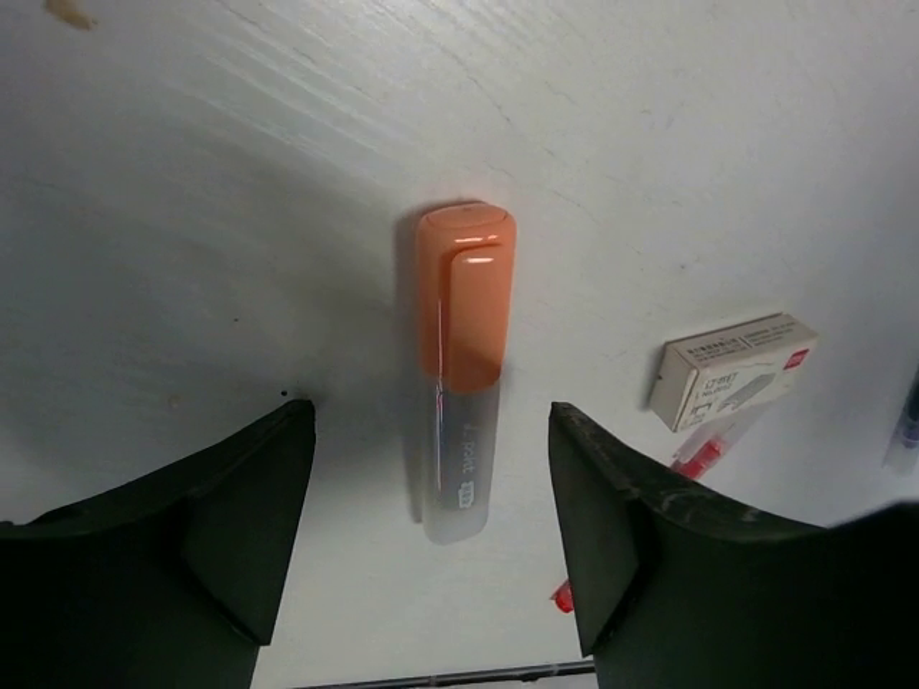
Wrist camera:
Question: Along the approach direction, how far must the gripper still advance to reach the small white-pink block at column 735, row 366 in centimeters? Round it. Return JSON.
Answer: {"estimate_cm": 3}

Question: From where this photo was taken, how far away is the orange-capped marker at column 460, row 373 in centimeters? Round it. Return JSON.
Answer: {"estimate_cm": 14}

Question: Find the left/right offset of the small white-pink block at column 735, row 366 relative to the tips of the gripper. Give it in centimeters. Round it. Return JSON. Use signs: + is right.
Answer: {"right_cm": 10}

